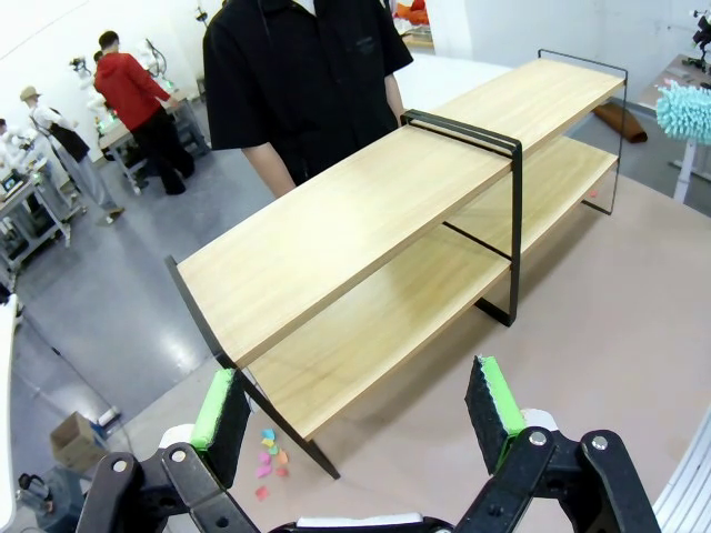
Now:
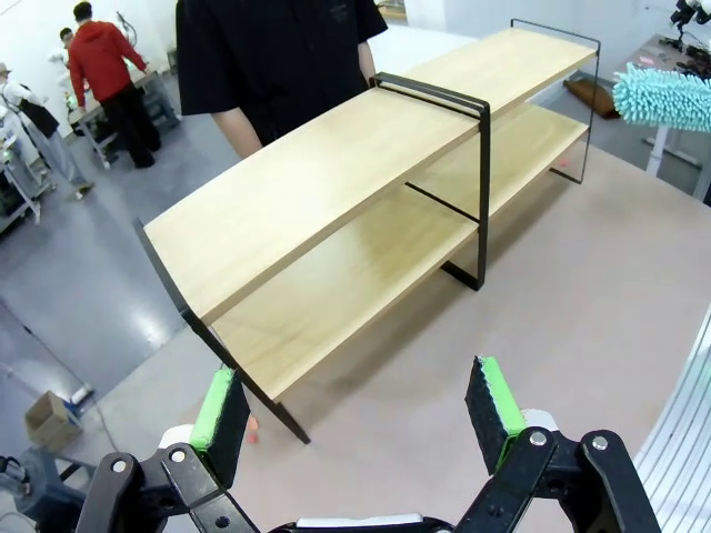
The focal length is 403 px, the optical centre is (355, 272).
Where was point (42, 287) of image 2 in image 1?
[71, 309]
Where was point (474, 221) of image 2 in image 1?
[507, 258]
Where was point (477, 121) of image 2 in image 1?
[509, 160]
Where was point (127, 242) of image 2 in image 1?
[157, 268]
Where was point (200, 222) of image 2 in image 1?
[235, 263]
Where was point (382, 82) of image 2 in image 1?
[413, 120]
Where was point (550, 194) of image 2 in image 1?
[580, 226]
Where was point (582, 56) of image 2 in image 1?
[610, 86]
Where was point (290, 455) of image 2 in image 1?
[319, 489]
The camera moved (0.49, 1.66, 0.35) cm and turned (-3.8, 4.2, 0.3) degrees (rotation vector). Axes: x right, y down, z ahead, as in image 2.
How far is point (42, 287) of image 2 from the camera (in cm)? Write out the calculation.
Match in image 1: (71, 309)
Lens distortion: too large to triangulate
Depth by eye ≈ 241.0 cm
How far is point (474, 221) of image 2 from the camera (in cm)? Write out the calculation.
Match in image 1: (507, 258)
Lens distortion: too large to triangulate
Depth by eye ≈ 60.4 cm
